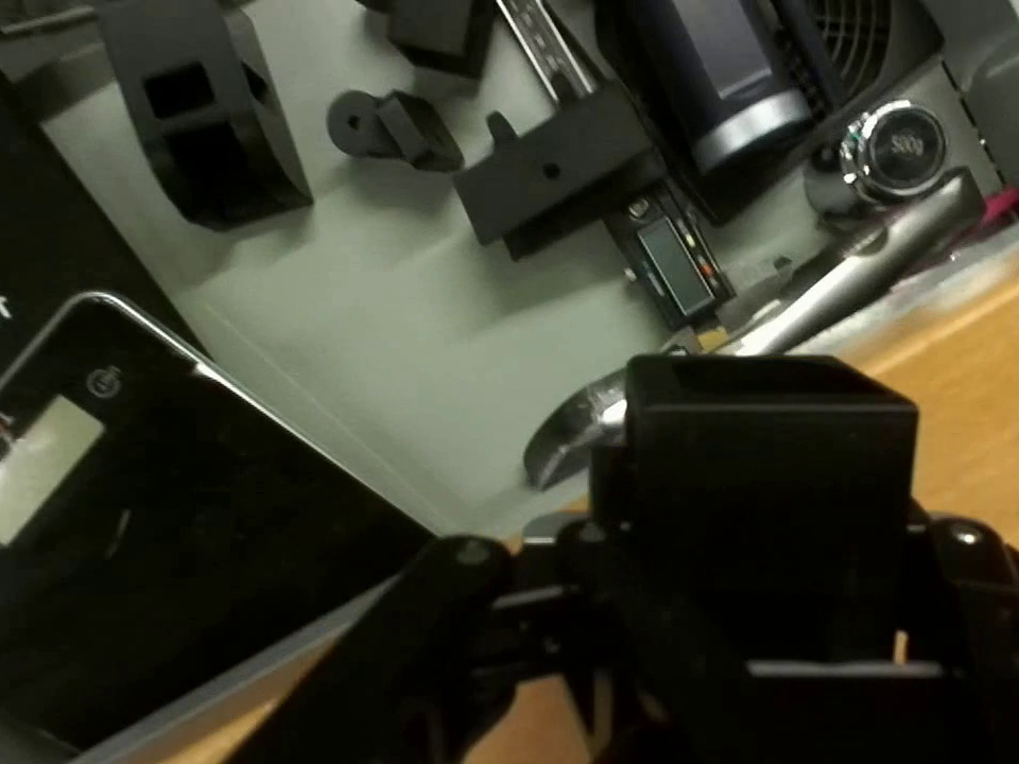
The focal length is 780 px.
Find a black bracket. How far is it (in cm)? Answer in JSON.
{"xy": [192, 75], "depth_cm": 29.2}
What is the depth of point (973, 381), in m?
0.21
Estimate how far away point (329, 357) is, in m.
0.35
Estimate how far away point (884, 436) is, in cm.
12.8
